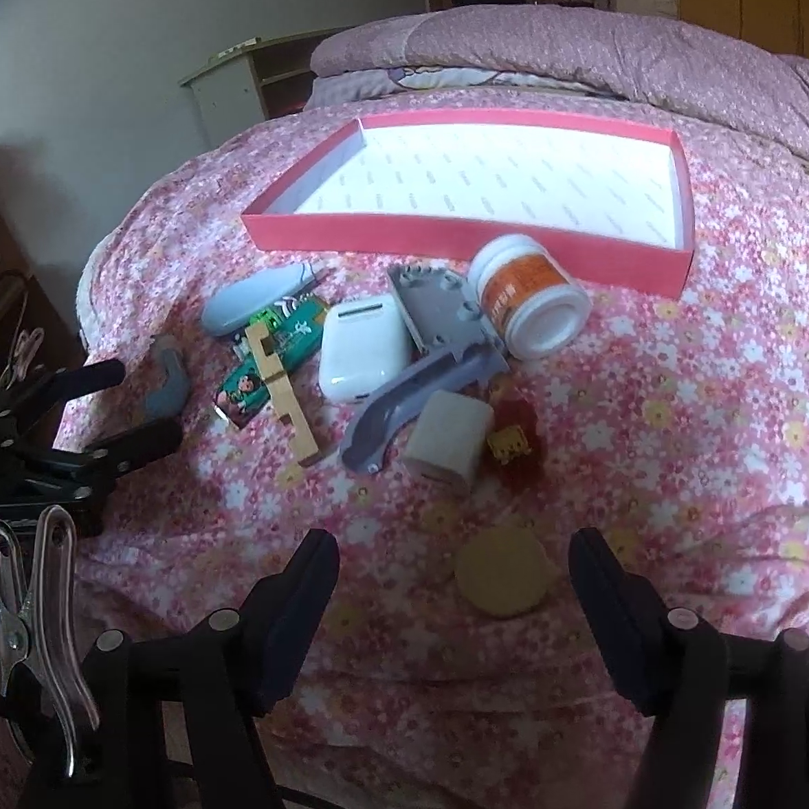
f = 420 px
1. Where is the round tan disc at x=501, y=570 relative to the white case at x=368, y=343 in the image, left or right?
right
2. Quick check: is the round tan disc too wide for fingers that open to 0.054 m?
No.
3. compared to the pink box at x=420, y=182, is the round tan disc farther from or closer to the camera?
closer
4. For the pink box at x=420, y=182 to reach the white case at x=368, y=343, which depth direction relative to the camera is needed: farther or closer?
closer
5. which way does the white case at x=368, y=343 move in the image to get to the pink box at x=420, y=182, up or down?
up
6. Vertically in the image, from the round tan disc to the white case at x=368, y=343: up or down?
up
